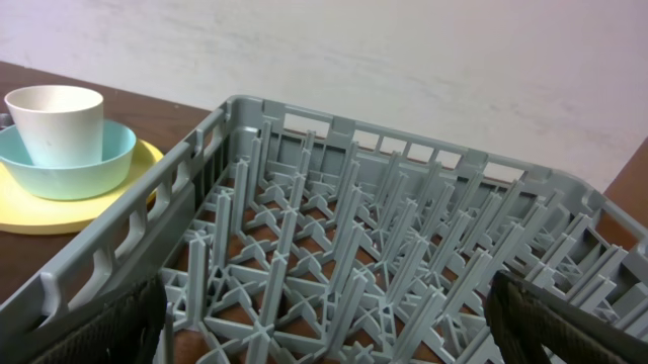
How far is the round yellow plate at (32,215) from my fingertips? Report lengths in cm. Just the number.
33.3
If you want to line up with the light blue bowl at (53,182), is it a left or a right move?
left
Looking at the image, how far left or right of the fingertips is the white cup? Report lengths in cm.
left by 25.5
